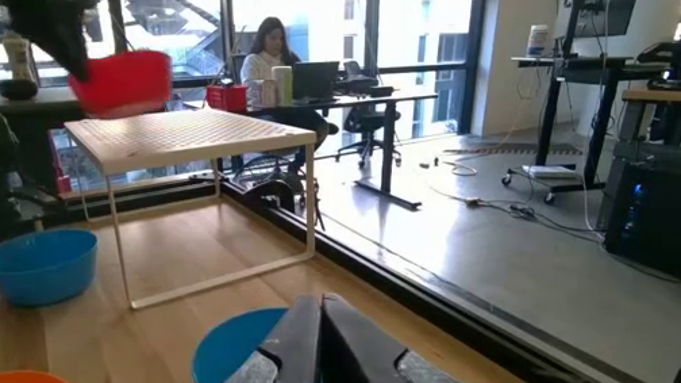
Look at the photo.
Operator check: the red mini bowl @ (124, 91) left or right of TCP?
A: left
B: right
A
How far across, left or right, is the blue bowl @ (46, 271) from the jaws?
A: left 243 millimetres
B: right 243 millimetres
A
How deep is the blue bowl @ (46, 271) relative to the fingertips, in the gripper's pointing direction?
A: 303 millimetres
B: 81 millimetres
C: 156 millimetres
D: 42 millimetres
A
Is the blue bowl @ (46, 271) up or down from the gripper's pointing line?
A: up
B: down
B
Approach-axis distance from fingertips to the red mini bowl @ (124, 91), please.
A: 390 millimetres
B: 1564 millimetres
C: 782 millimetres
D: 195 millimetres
A
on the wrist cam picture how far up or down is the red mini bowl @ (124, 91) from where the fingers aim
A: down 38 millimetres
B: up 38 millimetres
B
